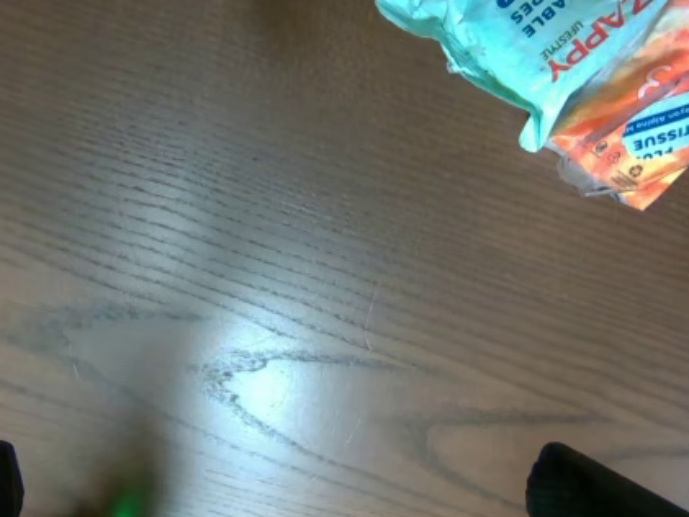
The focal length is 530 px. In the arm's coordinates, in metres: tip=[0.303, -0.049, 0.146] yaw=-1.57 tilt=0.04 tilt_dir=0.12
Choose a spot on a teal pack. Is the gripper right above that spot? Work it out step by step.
Teal pack: pixel (527, 38)
Spot straight below the gripper: (275, 215)
Error right in the image ≈ 0.081 m
Error up in the image ≈ 0.074 m
Image right, in the arm's axes = (cos(yaw), sin(yaw)) = (cos(-1.57), sin(-1.57)) = (0.001, -1.000)
Image up, in the arm's axes = (-sin(yaw), cos(yaw)) = (1.000, 0.001)
Move = error right × image right + error up × image up = 0.081 × (0.001, -1.000) + 0.074 × (1.000, 0.001) = (0.074, -0.081) m
New position = tip + move = (0.303, -0.049) + (0.074, -0.081) = (0.377, -0.130) m
Length of the move = √(0.074² + (-0.081)²) = 0.110 m
Lined up (within 0.02 m)? 0.110 ≥ 0.02, so no
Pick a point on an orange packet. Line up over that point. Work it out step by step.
Orange packet: pixel (645, 120)
Spot straight below the gripper: (275, 215)
Error right in the image ≈ 0.131 m
Error up in the image ≈ 0.048 m
Image right, in the arm's axes = (cos(yaw), sin(yaw)) = (cos(-1.57), sin(-1.57)) = (0.001, -1.000)
Image up, in the arm's axes = (-sin(yaw), cos(yaw)) = (1.000, 0.001)
Move = error right × image right + error up × image up = 0.131 × (0.001, -1.000) + 0.048 × (1.000, 0.001) = (0.048, -0.131) m
New position = tip + move = (0.303, -0.049) + (0.048, -0.131) = (0.351, -0.180) m
Length of the move = √(0.048² + (-0.131)²) = 0.140 m
Lined up already (within 0.02 m)? 0.140 ≥ 0.02, so no
